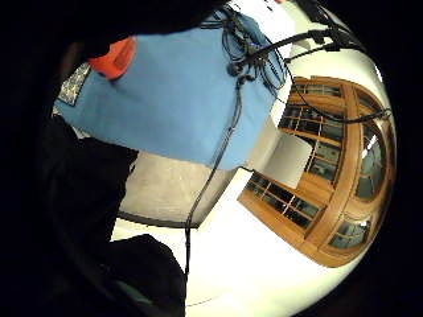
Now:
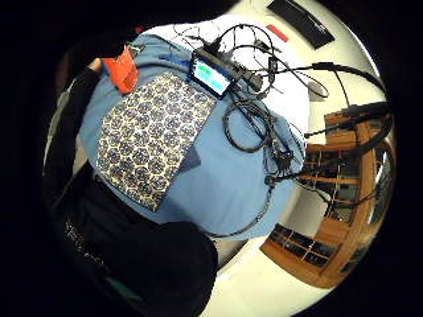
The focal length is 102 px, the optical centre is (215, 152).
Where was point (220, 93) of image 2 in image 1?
out of view
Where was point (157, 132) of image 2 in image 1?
out of view
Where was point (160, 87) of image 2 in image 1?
out of view
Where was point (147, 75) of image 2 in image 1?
out of view
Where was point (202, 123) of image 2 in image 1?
out of view
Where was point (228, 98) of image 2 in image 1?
out of view
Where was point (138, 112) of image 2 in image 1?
out of view
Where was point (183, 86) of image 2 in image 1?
out of view
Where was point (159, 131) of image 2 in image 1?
out of view
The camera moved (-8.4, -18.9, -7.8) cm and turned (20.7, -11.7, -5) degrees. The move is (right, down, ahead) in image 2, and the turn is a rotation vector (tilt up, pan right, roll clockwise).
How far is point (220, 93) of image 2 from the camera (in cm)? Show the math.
Match in image 1: out of view, so can't triangulate
Estimated depth ≈ 26.4 cm
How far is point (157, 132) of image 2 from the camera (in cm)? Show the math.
Match in image 1: out of view, so can't triangulate
Estimated depth ≈ 21.5 cm
